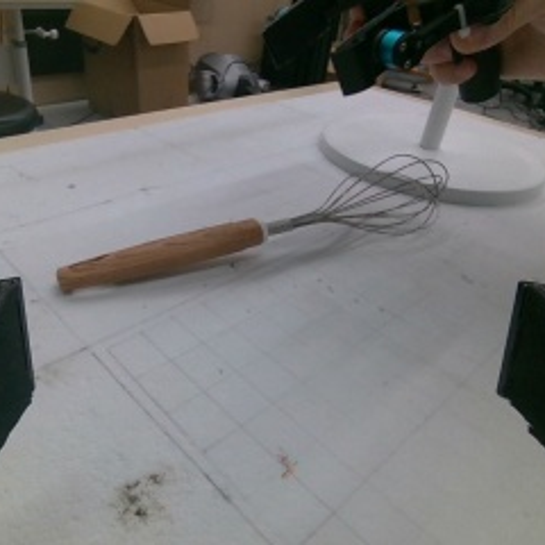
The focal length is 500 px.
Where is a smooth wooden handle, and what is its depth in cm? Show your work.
Location: (160, 255)
Endpoints: (59, 285), (262, 227)
Size in pixels = √((262 − 59)² + (285 − 227)²) = 211 px
True size ≈ 12.1 cm
Depth = focal length × true size / size in pixels = 500 × 12.1 / 211 = 28.7 cm
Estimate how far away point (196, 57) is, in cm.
266.3
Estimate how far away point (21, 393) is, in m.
0.09
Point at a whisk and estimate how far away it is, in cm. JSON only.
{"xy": [384, 198], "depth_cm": 40.2}
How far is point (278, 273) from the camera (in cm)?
29.9
